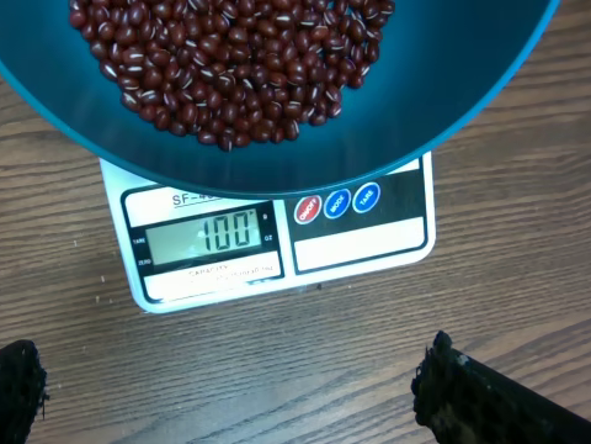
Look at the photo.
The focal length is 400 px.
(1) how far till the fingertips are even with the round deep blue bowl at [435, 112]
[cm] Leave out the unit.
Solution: 4.8
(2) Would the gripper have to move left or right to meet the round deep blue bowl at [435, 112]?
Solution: right
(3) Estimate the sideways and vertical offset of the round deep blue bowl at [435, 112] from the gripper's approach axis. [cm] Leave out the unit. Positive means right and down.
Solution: (5.8, -5.0)
